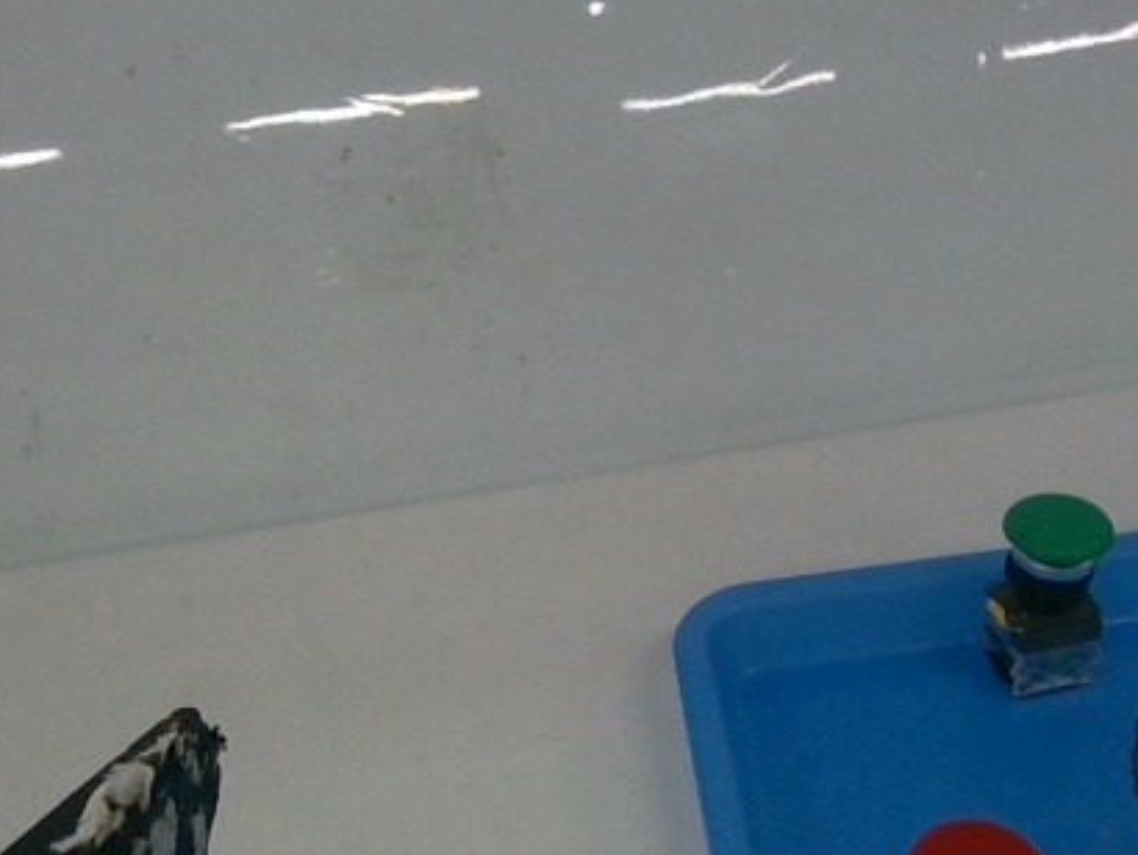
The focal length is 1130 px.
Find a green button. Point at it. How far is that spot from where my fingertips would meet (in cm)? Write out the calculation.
Where the fingertips would meet: at (691, 738), depth ≈ 10.0 cm
Green button: at (1056, 531), depth ≈ 40.0 cm
Ahead = object depth - fingertip depth = 40.0 - 10.0 = 30.0 cm
Right of the fingertips ≈ 15.6 cm
Down from the fingertips ≈ -0.6 cm
Total distance = sqrt(ahead^2 + right^2 + down^2) = sqrt(30.0^2 + 15.6^2 + (-0.6)^2) = 33.8 cm
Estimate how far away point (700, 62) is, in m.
0.565
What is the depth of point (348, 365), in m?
0.598
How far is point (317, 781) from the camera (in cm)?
44.7
